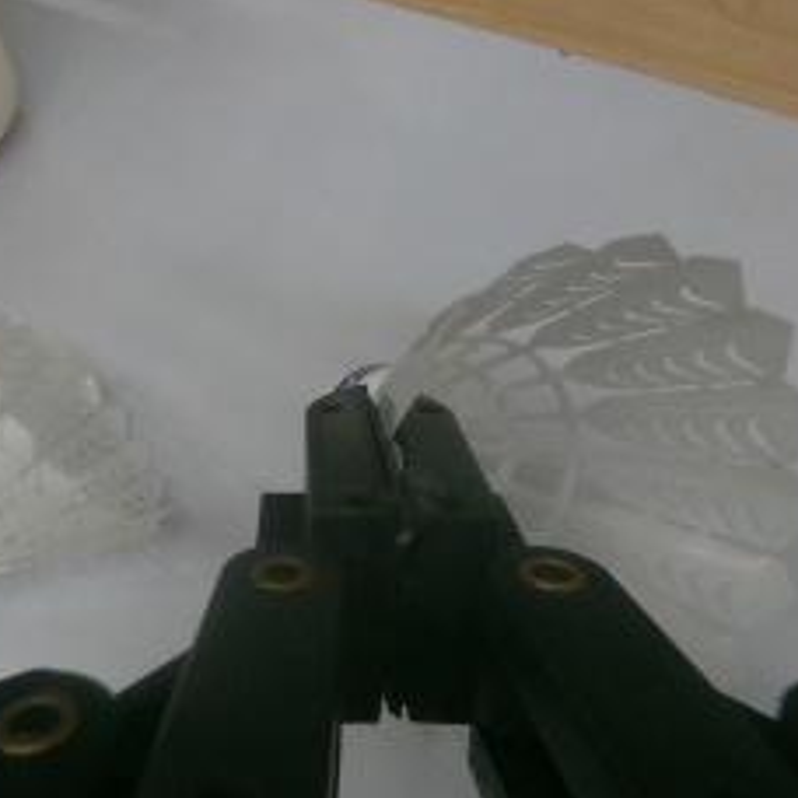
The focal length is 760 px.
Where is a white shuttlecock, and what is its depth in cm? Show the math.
Location: (603, 369)
Edges: (490, 285), (795, 531)
Span in pixels = sqrt((795 - 490)^2 + (531 - 285)^2) = 392 px
Real span: about 6.7 cm
Depth = focal length * real span / span in pixels = 760 * 6.7 / 392 = 13.0 cm
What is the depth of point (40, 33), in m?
0.304
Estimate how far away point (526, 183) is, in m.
0.238
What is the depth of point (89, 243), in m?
0.248
